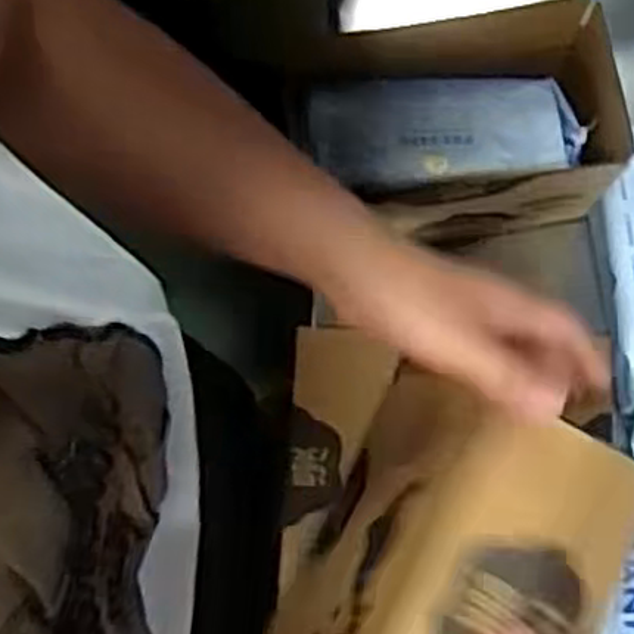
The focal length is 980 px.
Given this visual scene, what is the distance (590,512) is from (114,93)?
286 mm

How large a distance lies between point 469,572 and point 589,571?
2.28 inches

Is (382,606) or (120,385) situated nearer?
(120,385)

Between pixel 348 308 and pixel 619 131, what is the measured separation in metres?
0.235

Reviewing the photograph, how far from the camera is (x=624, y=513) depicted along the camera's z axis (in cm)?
45.7

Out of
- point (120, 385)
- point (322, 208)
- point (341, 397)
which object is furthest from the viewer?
point (341, 397)

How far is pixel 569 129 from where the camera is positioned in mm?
582

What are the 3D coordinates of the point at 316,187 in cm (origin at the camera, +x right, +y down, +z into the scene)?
(0.0, -5.9, 44.3)

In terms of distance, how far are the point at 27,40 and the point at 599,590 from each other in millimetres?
346

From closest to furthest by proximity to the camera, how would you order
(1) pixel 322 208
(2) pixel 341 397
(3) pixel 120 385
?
(3) pixel 120 385
(1) pixel 322 208
(2) pixel 341 397

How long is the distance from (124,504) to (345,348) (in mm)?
365

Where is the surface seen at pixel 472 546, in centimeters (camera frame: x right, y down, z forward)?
(7.2, 10.5, 45.4)

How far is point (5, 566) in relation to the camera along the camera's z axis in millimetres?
270

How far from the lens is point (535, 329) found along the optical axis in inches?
18.48

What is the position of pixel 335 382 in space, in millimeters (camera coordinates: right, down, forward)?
(14, 43, 668)

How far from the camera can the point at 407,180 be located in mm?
588

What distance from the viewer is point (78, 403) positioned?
288 millimetres

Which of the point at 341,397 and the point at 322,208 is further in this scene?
the point at 341,397

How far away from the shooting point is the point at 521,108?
1.883 ft

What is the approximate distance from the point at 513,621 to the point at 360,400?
0.244 meters

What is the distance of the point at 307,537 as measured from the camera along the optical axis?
63.8cm

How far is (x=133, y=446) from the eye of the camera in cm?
31.3
